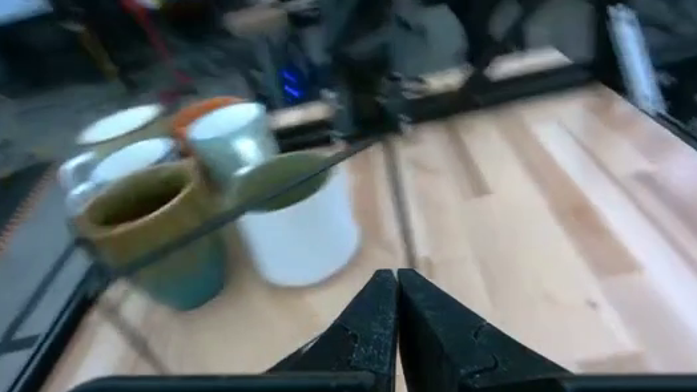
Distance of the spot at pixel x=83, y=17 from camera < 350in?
yes
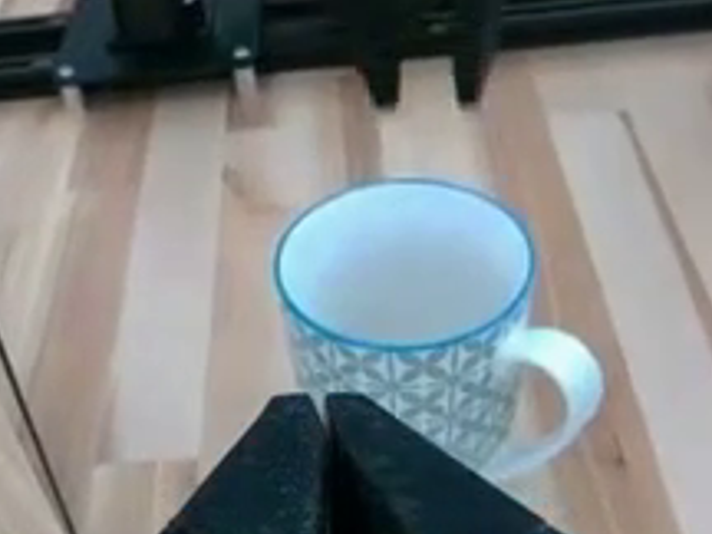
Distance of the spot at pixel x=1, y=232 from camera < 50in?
yes
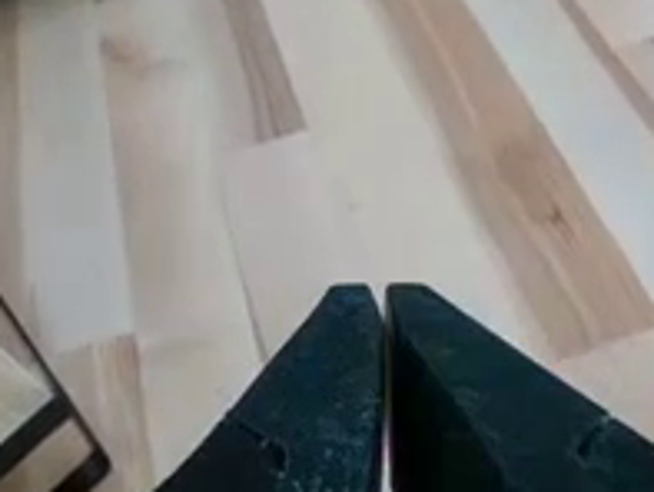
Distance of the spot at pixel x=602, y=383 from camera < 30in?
yes
